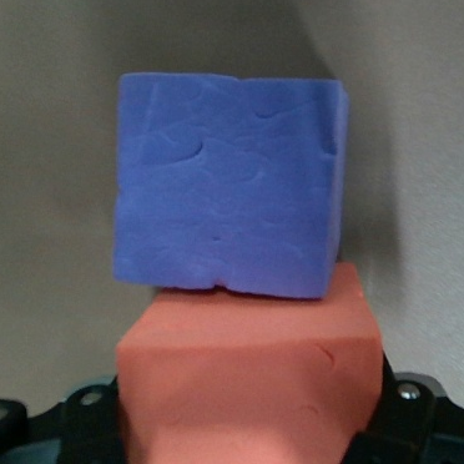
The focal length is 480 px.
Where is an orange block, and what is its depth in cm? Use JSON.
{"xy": [230, 377], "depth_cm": 10.5}
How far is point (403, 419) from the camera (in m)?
0.103
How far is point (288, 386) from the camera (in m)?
0.106
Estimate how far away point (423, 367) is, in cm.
18.1
